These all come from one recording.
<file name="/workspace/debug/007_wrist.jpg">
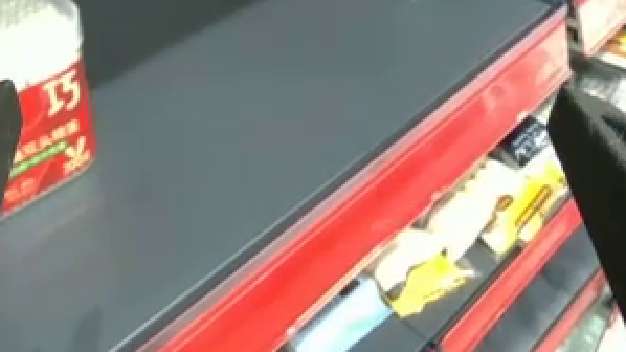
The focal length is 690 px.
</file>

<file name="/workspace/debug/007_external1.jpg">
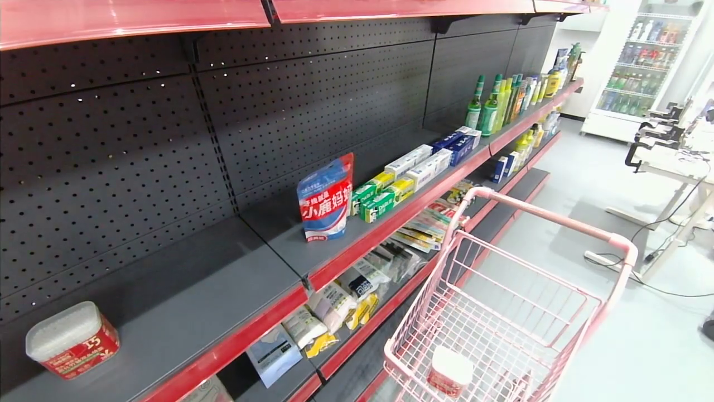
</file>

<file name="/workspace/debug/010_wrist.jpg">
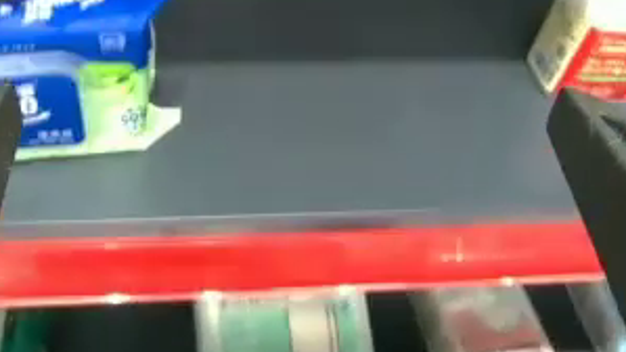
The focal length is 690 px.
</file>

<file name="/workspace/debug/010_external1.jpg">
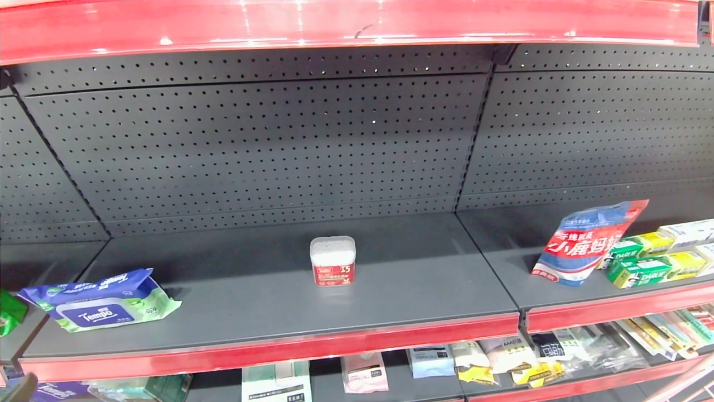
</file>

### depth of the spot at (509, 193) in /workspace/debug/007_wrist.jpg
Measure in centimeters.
about 82.3cm

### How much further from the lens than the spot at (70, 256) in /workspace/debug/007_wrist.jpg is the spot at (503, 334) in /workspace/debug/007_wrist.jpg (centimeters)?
about 90.8cm

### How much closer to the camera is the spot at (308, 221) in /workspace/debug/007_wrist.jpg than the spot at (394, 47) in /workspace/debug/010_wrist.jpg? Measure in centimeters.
19.6cm

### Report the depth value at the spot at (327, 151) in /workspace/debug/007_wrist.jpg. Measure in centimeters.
about 34.8cm

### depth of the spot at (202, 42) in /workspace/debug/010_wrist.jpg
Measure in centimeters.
about 49.1cm

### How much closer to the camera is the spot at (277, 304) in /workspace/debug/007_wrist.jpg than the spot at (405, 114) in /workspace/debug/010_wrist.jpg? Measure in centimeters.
15.5cm

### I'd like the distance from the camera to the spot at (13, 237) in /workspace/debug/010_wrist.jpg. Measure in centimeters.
about 36.5cm

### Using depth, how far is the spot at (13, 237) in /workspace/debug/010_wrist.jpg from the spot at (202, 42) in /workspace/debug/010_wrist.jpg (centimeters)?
about 20.1cm

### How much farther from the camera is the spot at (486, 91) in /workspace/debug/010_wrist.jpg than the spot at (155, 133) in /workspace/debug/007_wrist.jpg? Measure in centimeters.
14.4cm

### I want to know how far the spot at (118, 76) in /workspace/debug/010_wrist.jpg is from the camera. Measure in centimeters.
about 36.0cm

